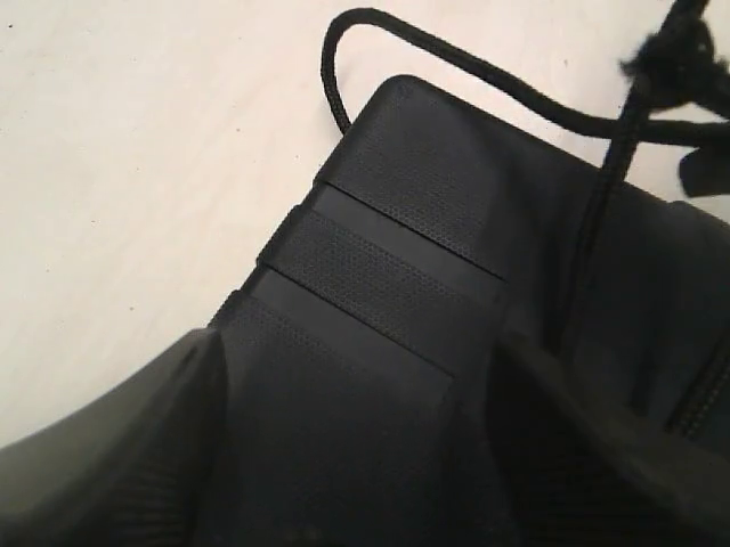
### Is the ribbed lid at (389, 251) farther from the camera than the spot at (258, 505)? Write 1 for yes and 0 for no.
1

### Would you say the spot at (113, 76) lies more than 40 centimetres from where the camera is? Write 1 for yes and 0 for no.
0

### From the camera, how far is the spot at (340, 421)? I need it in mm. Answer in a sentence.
The spot at (340, 421) appears at a camera distance of 176 millimetres.

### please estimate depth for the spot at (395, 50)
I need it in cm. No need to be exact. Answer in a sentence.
The estimated depth of the spot at (395, 50) from the camera is 30 centimetres.

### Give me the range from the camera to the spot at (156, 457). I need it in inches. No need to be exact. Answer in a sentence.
The spot at (156, 457) sits 3 inches from the camera.

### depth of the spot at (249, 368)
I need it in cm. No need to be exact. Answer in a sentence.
In this image, the depth of the spot at (249, 368) is roughly 18 centimetres.

